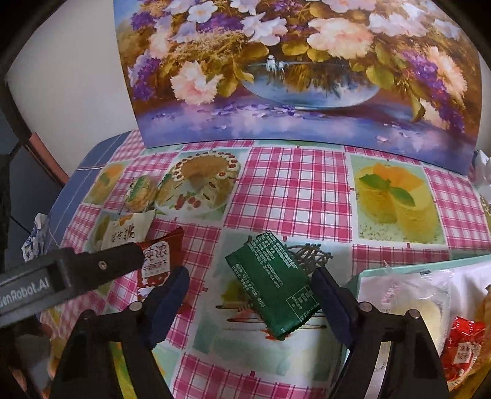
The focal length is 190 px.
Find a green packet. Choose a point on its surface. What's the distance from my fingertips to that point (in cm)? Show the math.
Where the fingertips would meet: pixel (249, 268), depth ≈ 12.9 cm
Green packet: pixel (272, 285), depth ≈ 12.0 cm
Forward = object depth - fingertip depth = 12.0 - 12.9 = -0.9 cm
Right of the fingertips ≈ 1.5 cm
Down from the fingertips ≈ 1.0 cm
Total distance = √(forward² + right² + down²) = √((-0.9)² + 1.5² + 1.0²) = 2.0 cm
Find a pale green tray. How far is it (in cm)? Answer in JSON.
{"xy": [401, 269], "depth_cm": 9.6}
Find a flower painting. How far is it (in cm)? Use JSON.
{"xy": [301, 67], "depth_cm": 16.0}
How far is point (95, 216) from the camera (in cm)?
25.2
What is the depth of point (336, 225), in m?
0.16
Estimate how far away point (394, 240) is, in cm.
13.4
